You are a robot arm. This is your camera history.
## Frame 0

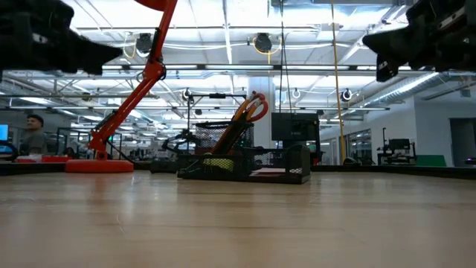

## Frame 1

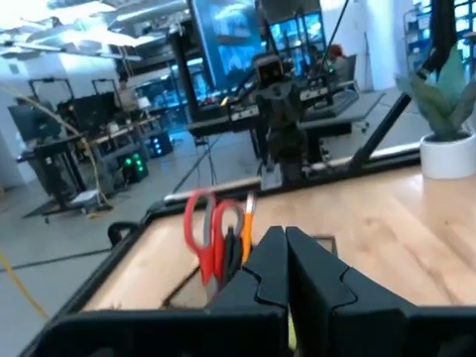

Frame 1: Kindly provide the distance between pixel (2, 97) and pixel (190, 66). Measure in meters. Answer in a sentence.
A straight line from pixel (2, 97) to pixel (190, 66) would be 4.63 metres long.
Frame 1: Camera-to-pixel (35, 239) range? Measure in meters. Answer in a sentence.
The camera sees pixel (35, 239) at a depth of 3.52 metres.
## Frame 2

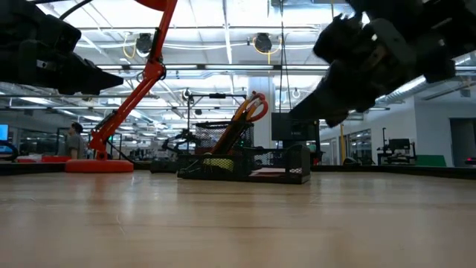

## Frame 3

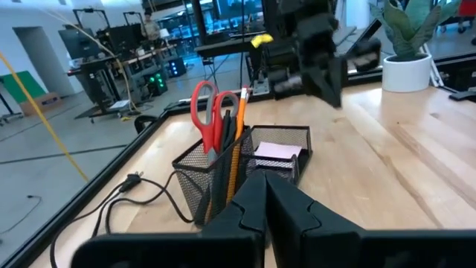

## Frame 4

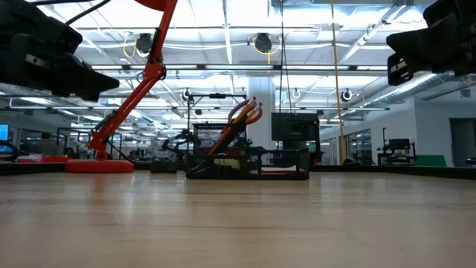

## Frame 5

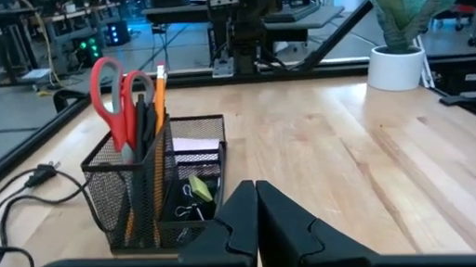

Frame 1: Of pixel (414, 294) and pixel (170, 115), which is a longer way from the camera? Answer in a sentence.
Of pixel (414, 294) and pixel (170, 115), the more remote from the camera is pixel (170, 115).
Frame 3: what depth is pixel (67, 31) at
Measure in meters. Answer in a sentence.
Pixel (67, 31) has a depth from the camera of 3.42 metres.
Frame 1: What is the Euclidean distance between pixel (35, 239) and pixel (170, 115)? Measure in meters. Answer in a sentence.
Taking depth into account, pixel (35, 239) and pixel (170, 115) are 2.37 metres apart.
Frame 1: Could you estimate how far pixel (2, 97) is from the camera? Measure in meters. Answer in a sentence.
The picture puts pixel (2, 97) at a depth of 4.68 metres.
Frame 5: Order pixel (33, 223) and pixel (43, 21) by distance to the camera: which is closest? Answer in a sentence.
Of pixel (33, 223) and pixel (43, 21), nearest the camera position is pixel (33, 223).
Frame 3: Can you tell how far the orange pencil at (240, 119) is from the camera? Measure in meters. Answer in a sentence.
The orange pencil at (240, 119) is at a depth of 0.31 metres.
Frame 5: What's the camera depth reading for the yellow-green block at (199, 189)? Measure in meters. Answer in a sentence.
The z-distance from the camera to the yellow-green block at (199, 189) is 0.31 metres.
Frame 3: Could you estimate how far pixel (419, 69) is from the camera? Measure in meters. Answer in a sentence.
Pixel (419, 69) has a depth from the camera of 0.55 metres.
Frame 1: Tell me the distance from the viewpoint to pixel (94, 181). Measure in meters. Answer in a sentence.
From the lens, pixel (94, 181) is about 4.16 metres away.
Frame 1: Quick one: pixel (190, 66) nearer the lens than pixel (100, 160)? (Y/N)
Y.
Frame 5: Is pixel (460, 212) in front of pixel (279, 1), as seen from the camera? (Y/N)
Y.
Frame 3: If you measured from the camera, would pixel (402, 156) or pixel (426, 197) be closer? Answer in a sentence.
Between pixel (426, 197) and pixel (402, 156), the nearer to the camera turns out to be pixel (426, 197).
